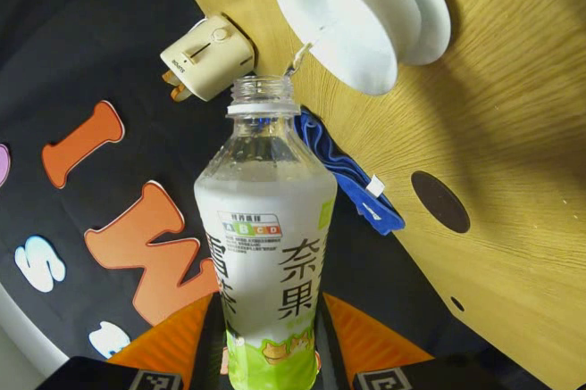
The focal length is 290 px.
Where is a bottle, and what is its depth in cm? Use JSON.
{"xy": [263, 186], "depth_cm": 8.9}
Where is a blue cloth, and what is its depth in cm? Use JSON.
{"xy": [386, 222], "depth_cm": 52.3}
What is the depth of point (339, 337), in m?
0.098
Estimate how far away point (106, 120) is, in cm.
68.1
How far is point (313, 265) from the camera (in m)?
0.104
